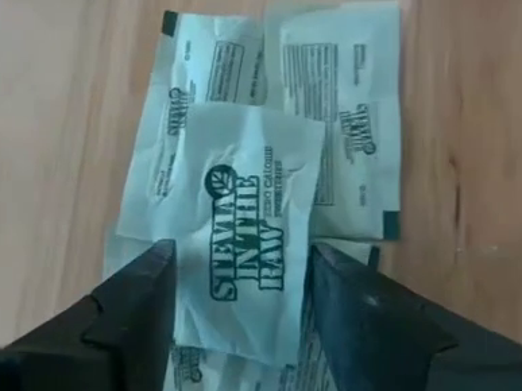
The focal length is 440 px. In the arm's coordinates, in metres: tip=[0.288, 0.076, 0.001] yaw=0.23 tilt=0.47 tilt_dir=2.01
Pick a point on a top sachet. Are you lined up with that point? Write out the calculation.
Top sachet: at (234, 281)
Where the gripper would land: (249, 266)
Error right in the image ≈ -0.004 m
Error up in the image ≈ -0.003 m
Image right, in the arm's axes = (cos(yaw), sin(yaw)) = (cos(0.23), sin(0.23)) = (0.974, 0.228)
Image up, in the arm's axes = (-sin(yaw), cos(yaw)) = (-0.228, 0.974)
Move = error right × image right + error up × image up = -0.004 × (0.974, 0.228) + (-0.003) × (-0.228, 0.974) = (-0.003, -0.004) m
Target = tip + move = (0.288, 0.076) + (-0.003, -0.004) = (0.285, 0.072) m
Length of the move = √((-0.003)² + (-0.004)²) = 0.005 m
Lined up (within 0.02 m)? 0.005 < 0.02, so yes
